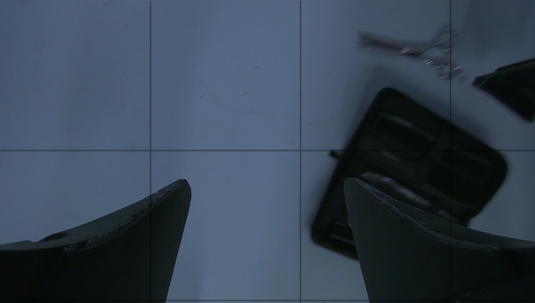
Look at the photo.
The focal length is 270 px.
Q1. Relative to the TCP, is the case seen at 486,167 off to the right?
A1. yes

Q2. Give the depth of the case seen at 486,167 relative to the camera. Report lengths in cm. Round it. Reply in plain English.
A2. Relative to the camera, the case seen at 486,167 sits at a depth of 36cm.

